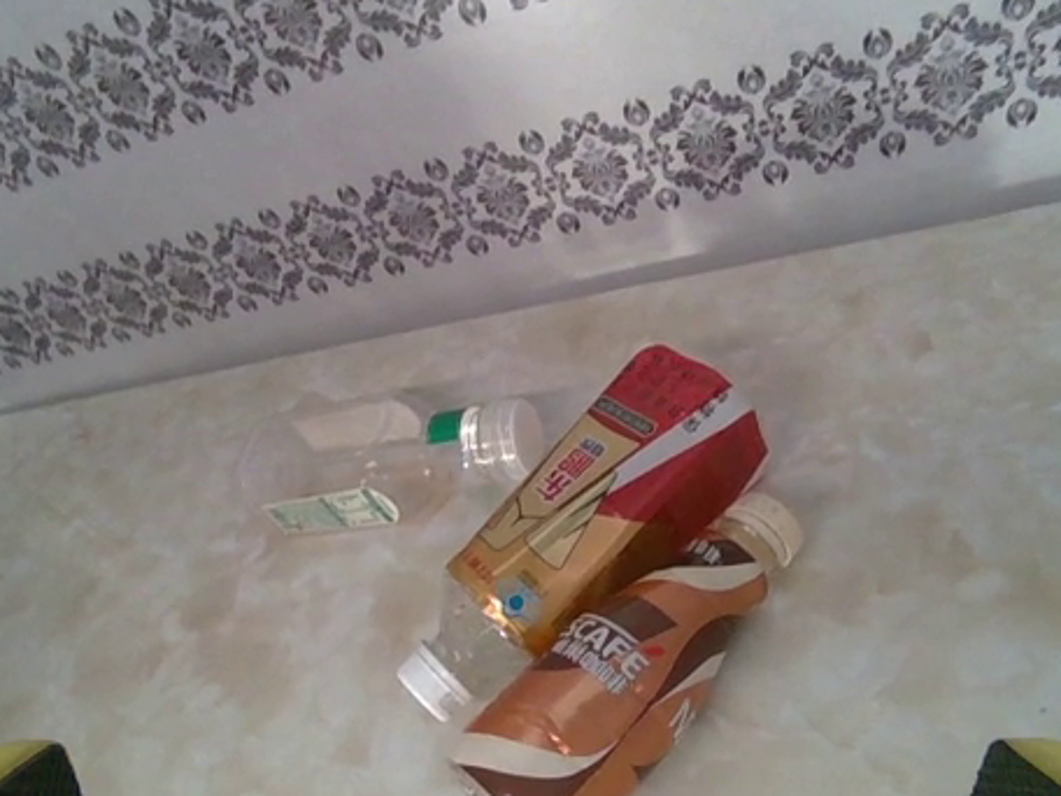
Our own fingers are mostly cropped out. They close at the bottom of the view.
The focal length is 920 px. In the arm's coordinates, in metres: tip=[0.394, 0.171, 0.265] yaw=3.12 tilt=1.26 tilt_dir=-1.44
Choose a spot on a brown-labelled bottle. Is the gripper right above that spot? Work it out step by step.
Brown-labelled bottle: at (629, 676)
Where the gripper would land: below the picture
Gap right in the picture ≈ -0.047 m
Gap up in the picture ≈ 0.126 m
Picture right, in the arm's axes = (cos(yaw), sin(yaw)) = (cos(3.12), sin(3.12)) = (-1.000, 0.022)
Picture up, in the arm's axes = (-sin(yaw), cos(yaw)) = (-0.022, -1.000)
Move = gap right × picture right + gap up × picture up = -0.047 × (-1.000, 0.022) + 0.126 × (-0.022, -1.000) = (0.044, -0.127) m
Goal = tip + move = (0.394, 0.171) + (0.044, -0.127) = (0.438, 0.044) m
Length of the move = √(0.044² + (-0.127)²) = 0.134 m
Lined up (within 0.02 m)? 0.134 ≥ 0.02, so no
